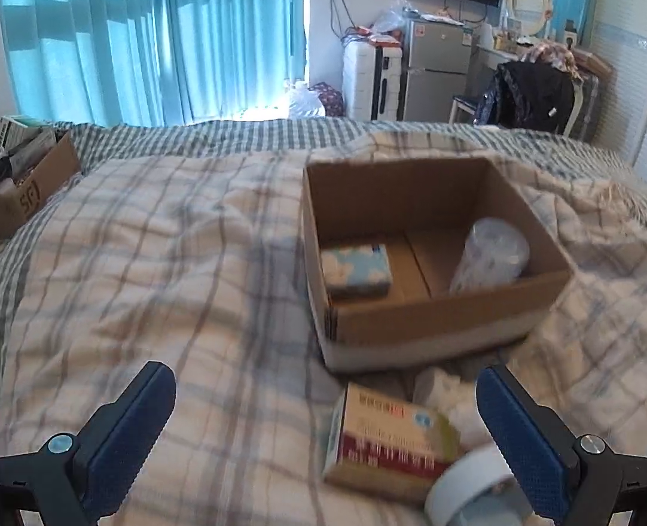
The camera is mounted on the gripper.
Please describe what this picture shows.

Two gripper jaws are positioned over a bed with checked bedding, on which an open cardboard box and several small items rest, with curtains, a suitcase and a refrigerator in the background.

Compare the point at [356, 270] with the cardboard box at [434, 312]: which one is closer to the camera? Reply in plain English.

The cardboard box is nearer the lens.

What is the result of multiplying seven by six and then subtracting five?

The result is thirty-seven.

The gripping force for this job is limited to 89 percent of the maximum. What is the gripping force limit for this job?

The gripping force limit is 89 percent of the maximum.

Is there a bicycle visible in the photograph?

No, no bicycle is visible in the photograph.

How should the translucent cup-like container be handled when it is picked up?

It should be gripped gently by its sides so that it is not crushed.

